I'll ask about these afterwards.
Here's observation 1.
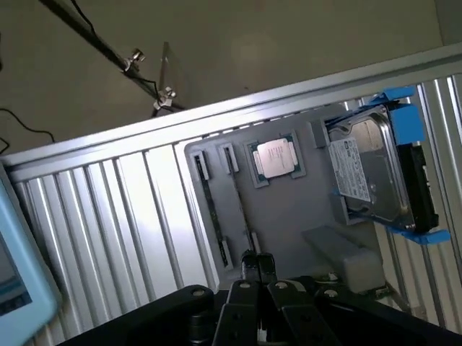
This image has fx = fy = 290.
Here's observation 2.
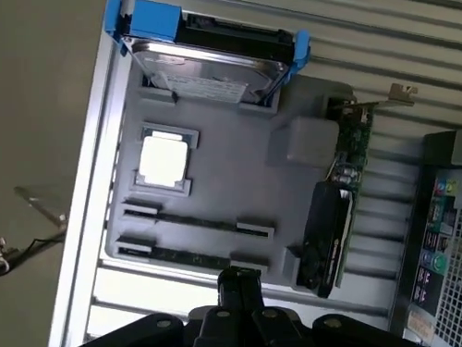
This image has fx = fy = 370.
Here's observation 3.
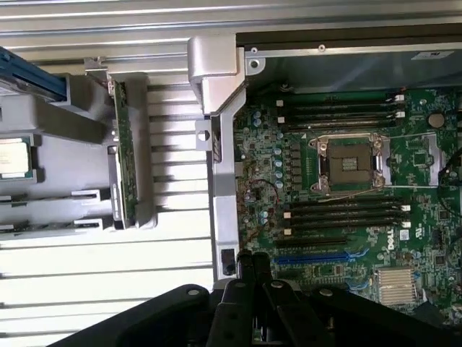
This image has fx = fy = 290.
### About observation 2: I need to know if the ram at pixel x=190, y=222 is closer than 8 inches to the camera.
Nope.

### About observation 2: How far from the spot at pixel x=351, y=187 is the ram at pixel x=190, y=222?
5.7 inches.

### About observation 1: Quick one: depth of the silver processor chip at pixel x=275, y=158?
13.3 inches.

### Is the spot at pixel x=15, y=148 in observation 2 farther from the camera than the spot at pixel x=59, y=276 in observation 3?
Yep.

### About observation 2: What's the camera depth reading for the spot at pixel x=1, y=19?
45.4 inches.

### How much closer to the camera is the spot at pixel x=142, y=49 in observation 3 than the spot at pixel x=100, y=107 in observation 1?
31.7 inches.

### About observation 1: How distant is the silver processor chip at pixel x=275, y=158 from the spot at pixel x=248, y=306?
10.3 inches.

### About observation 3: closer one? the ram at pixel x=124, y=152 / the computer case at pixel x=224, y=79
The computer case.

